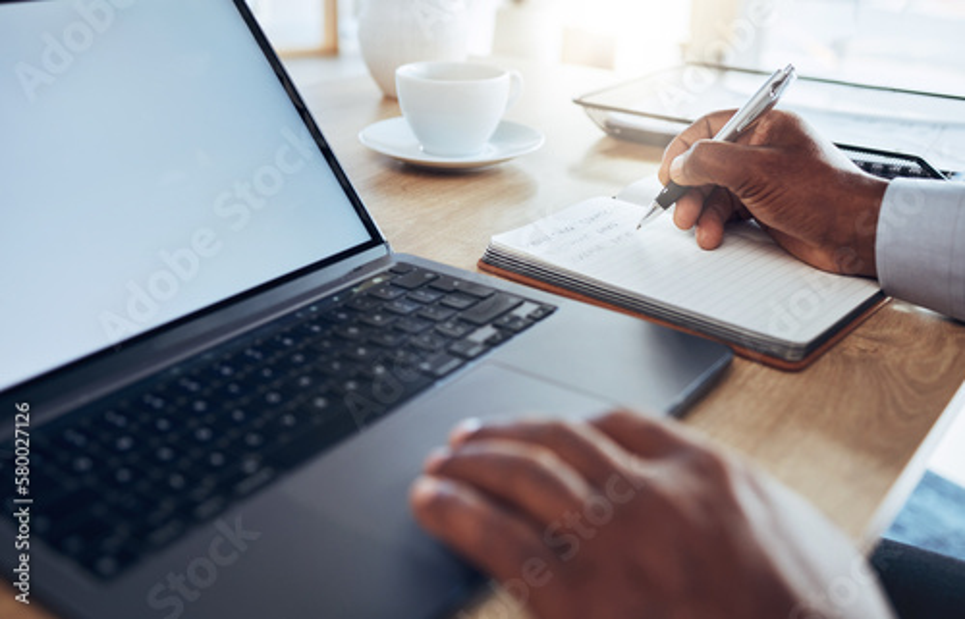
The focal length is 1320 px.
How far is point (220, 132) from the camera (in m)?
0.73
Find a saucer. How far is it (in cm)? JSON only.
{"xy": [413, 153], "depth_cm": 98.6}
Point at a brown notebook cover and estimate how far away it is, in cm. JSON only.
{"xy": [674, 326], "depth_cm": 73.6}
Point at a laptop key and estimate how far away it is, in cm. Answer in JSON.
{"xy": [491, 309], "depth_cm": 71.1}
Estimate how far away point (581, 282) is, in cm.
76.7
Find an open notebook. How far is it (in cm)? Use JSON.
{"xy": [686, 276], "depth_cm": 77.6}
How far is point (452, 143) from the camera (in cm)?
97.8
